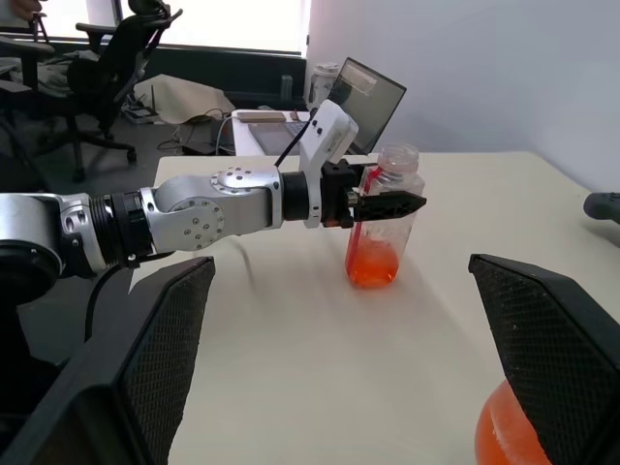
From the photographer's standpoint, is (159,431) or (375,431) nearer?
(159,431)

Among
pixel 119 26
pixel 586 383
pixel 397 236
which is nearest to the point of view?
pixel 586 383

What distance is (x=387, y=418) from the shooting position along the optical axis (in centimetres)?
30.3

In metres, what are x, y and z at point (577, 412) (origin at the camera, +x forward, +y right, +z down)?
(0.064, 0.047, 0.031)

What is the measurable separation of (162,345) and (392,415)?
0.939 feet

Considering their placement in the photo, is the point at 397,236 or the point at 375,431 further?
the point at 397,236

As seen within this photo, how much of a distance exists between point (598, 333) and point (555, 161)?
86.9 cm

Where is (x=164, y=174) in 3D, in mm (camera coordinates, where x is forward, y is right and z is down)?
(589, -217, -89)

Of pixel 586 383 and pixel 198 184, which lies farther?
pixel 198 184

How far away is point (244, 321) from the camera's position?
372 millimetres

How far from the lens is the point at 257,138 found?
1.11 meters

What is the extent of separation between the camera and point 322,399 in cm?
31.1

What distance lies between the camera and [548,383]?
0.07 meters

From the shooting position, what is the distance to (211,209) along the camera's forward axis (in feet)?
1.06

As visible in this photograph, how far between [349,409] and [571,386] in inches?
10.53

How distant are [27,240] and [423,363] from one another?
1.103 ft

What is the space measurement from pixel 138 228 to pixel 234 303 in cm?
12.8

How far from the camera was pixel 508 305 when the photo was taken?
0.281ft

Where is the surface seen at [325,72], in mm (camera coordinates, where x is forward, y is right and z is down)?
(1225, 69, -516)

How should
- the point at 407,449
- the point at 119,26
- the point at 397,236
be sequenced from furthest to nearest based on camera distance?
the point at 119,26 → the point at 397,236 → the point at 407,449

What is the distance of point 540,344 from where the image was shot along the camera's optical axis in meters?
0.07

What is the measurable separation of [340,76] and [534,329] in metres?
1.25

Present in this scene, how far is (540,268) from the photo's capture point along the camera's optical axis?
0.08 meters
